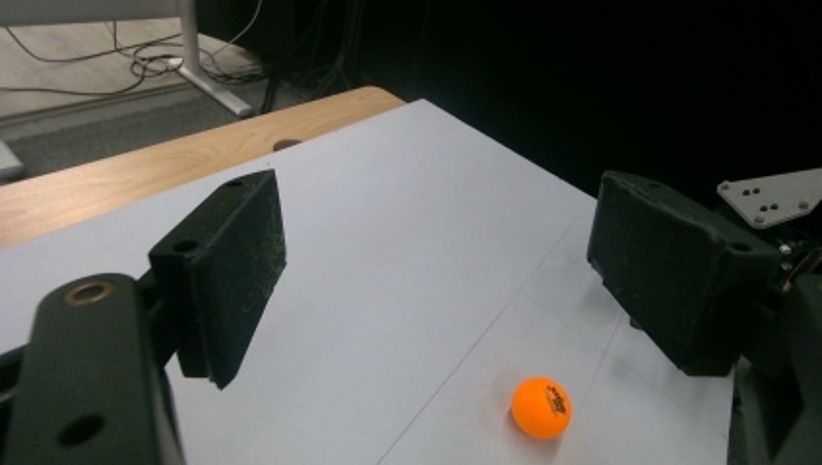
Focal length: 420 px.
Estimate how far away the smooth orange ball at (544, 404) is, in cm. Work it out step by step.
Physical size ≈ 3.8 cm
Edge pixels: (521, 428), (561, 388)
Apparent size = √((561 − 521)² + (428 − 388)²) = 57 px
Distance = focal length × physical size ÷ apparent size = 420 × 3.8 ÷ 57 = 28.0 cm
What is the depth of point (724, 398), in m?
0.37
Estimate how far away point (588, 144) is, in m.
1.25
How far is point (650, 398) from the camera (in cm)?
35.0
